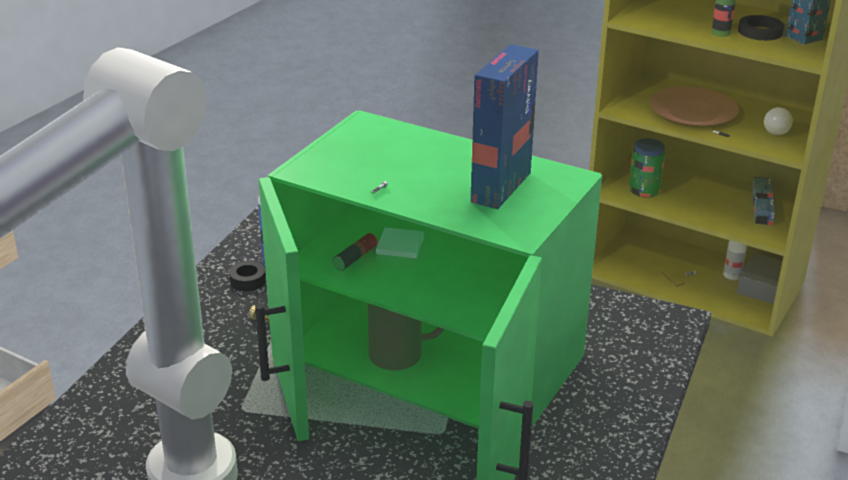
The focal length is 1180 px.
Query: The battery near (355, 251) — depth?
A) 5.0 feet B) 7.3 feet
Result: A)
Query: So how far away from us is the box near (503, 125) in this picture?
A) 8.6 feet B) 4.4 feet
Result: B)
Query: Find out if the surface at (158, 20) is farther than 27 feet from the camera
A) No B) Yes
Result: A)
